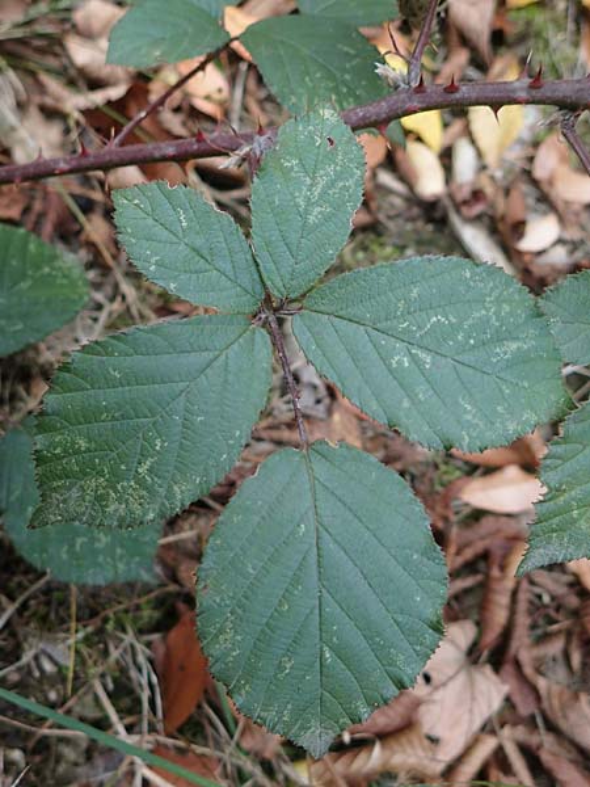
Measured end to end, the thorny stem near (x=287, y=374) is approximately 34 millimeters.
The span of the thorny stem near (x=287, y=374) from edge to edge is 2 millimeters.
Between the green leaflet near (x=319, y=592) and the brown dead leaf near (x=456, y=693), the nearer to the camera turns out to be the green leaflet.
